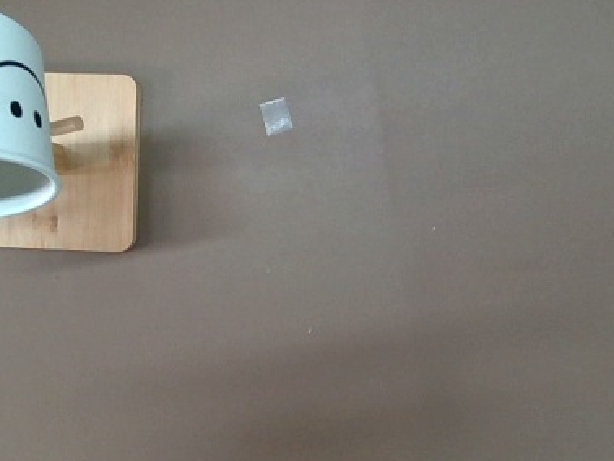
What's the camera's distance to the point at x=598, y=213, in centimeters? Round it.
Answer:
about 56 cm
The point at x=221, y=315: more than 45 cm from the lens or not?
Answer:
yep
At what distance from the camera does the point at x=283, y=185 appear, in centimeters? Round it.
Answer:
about 57 cm
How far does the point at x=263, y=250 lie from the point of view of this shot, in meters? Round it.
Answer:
about 0.57 m
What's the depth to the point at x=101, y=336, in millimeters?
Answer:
about 582 mm
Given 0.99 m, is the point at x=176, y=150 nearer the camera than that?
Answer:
yep
